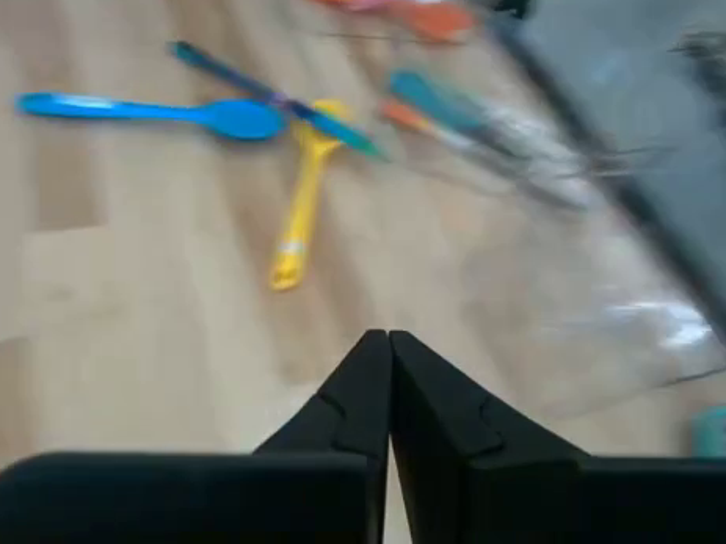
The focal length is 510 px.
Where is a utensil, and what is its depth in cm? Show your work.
Pixel: (188, 52)
Opposite edges: (172, 45), (383, 153)
Size in the image = sqrt((383 - 172)^2 + (153 - 45)^2) = 237 px
Real size: about 22.1 cm
Depth = focal length * real size / size in the image = 510 * 22.1 / 237 = 47.6 cm
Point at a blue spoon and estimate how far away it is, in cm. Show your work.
Pixel: (243, 119)
Opposite edges: (22, 110), (282, 121)
Size in the image = sqrt((282 - 22)^2 + (121 - 110)^2) = 260 px
Real size: about 20.2 cm
Depth = focal length * real size / size in the image = 510 * 20.2 / 260 = 39.6 cm
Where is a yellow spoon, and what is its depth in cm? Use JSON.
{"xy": [317, 145], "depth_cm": 44.3}
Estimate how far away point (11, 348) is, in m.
0.30
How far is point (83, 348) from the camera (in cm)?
30.8
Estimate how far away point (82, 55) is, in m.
0.44
